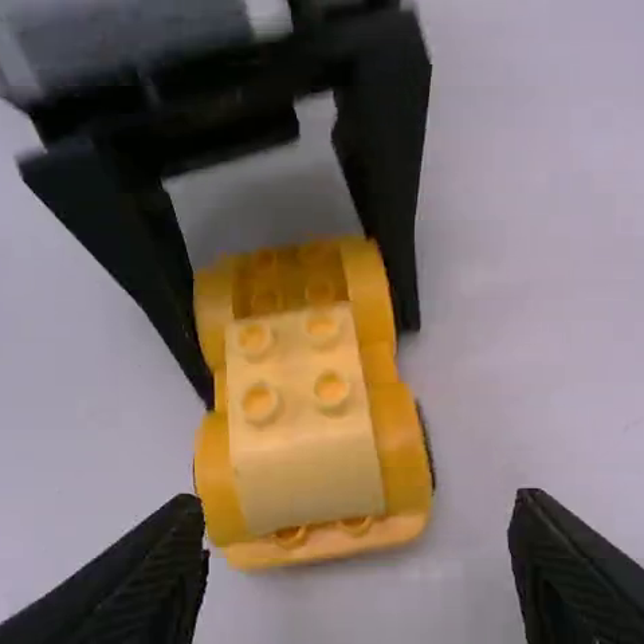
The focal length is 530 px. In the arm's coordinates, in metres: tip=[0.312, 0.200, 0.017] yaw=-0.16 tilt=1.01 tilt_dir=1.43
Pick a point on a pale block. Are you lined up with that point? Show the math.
Pale block: at (305, 464)
Where the gripper would land if lowered vertically: (367, 558)
Error right in the image ≈ -0.013 m
Error up in the image ≈ 0.016 m
Image right, in the arm's axes = (cos(yaw), sin(yaw)) = (cos(-0.16), sin(-0.16)) = (0.987, -0.159)
Image up, in the arm's axes = (-sin(yaw), cos(yaw)) = (0.159, 0.987)
Move = error right * image right + error up * image up = -0.013 * (0.987, -0.159) + 0.016 * (0.159, 0.987) = (-0.010, 0.018) m
Goal = tip + move = (0.312, 0.200) + (-0.010, 0.018) = (0.302, 0.218) m
Length of the move = sqrt((-0.010)^2 + 0.018^2) = 0.021 m
Lined up (within 0.02 m)? 0.021 >= 0.02, so no
